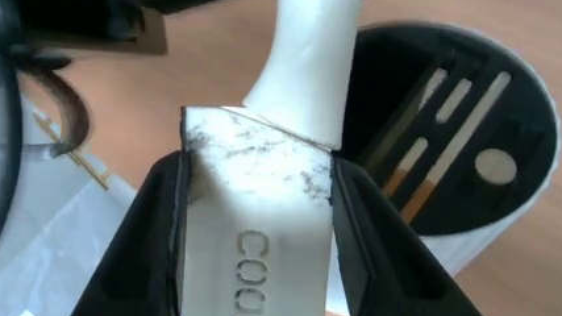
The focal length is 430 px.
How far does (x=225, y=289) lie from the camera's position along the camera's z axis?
0.114 metres

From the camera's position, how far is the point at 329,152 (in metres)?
0.114

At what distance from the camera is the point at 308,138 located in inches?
4.38

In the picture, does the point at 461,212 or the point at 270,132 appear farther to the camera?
the point at 461,212

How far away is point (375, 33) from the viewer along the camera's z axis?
26.4 centimetres

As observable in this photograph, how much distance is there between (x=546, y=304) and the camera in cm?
38.7

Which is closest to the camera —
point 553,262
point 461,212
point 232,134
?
point 232,134

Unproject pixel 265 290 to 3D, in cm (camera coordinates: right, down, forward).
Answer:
(-0.5, 3.6, 11.5)

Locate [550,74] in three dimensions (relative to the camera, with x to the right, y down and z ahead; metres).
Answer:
(0.281, -0.087, 0.497)

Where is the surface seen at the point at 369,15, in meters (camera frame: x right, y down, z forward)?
(0.109, -0.182, 0.579)

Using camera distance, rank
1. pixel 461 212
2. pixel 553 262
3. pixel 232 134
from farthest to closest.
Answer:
pixel 553 262 → pixel 461 212 → pixel 232 134

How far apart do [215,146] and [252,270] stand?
1.35 inches

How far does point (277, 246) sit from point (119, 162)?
44.1cm

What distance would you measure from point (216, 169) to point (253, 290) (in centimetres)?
3.4

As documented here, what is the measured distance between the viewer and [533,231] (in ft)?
1.362

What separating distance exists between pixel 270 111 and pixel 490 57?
18.4 cm

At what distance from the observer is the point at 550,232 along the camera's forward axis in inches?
16.28

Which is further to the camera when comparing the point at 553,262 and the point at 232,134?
the point at 553,262

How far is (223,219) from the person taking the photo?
4.38 inches

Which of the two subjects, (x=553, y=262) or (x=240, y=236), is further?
(x=553, y=262)

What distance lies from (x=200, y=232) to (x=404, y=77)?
0.641ft

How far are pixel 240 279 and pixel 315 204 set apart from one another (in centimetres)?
2.8

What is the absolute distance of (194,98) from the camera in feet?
1.768
